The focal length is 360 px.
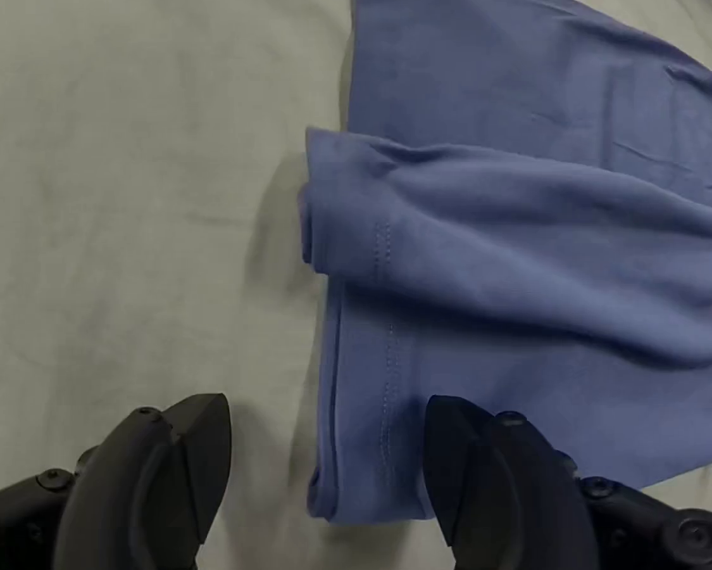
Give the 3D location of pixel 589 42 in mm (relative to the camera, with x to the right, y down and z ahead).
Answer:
(183, -175, 194)

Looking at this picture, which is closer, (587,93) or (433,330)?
(433,330)

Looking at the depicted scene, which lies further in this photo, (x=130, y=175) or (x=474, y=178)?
(x=474, y=178)

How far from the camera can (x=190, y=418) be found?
0.090m

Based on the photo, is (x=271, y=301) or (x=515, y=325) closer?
(x=271, y=301)

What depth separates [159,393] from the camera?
104 millimetres

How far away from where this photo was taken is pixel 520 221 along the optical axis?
0.150 m

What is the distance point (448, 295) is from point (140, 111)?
15.4 cm

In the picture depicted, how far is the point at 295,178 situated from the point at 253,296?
0.154ft

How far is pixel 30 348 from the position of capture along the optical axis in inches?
3.89

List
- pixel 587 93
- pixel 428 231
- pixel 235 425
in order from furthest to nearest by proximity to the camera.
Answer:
pixel 587 93 → pixel 428 231 → pixel 235 425

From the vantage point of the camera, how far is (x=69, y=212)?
113mm

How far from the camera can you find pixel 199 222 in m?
0.119

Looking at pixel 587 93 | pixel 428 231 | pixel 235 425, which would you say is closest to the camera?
pixel 235 425

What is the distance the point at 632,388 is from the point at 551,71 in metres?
0.191

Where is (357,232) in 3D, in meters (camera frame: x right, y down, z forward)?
(0.001, -0.019, 0.130)

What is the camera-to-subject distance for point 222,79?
0.137 metres

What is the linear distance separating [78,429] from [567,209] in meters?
0.223

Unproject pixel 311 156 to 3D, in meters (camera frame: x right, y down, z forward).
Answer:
(-0.017, -0.050, 0.132)

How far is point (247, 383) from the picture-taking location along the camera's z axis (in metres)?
0.109

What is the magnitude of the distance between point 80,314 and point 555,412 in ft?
0.664

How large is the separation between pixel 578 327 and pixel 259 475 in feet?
0.476

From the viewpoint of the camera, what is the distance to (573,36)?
19.1 cm
